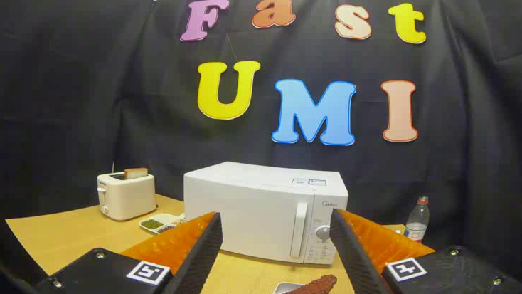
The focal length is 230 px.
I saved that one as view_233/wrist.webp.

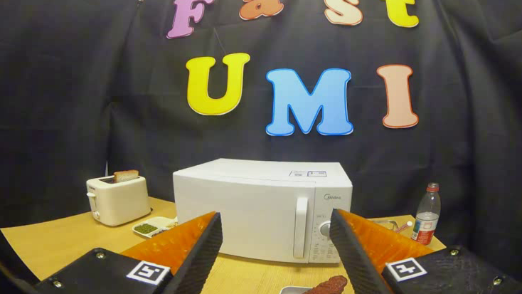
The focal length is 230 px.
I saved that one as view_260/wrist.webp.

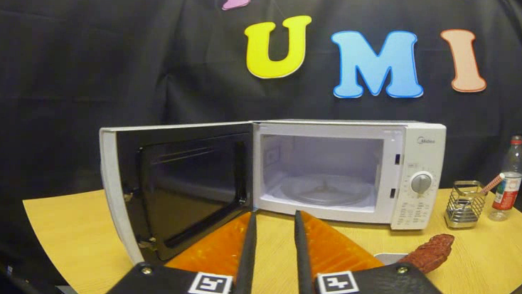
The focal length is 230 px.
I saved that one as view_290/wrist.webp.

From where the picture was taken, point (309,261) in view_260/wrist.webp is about 46.6 centimeters away.
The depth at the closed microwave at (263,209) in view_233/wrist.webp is 51.8 centimeters.
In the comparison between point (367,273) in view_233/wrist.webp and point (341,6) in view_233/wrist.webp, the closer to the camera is point (367,273) in view_233/wrist.webp.
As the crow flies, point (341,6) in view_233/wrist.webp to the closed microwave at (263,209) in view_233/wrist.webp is 110.0 centimeters.
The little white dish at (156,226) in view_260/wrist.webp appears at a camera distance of 65.4 centimeters.
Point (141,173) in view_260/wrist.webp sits 103.2 centimeters from the camera.
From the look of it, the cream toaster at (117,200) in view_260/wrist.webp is 61.9 centimeters from the camera.
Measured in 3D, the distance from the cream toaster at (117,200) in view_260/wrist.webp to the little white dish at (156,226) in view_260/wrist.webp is 15.5 centimeters.
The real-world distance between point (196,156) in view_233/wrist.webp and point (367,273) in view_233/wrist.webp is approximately 100.9 centimeters.
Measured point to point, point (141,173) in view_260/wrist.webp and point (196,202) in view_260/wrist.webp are 68.0 centimeters apart.
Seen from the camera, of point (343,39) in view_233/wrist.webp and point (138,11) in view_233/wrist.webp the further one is point (138,11) in view_233/wrist.webp.
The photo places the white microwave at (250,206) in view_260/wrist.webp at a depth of 47.9 centimeters.
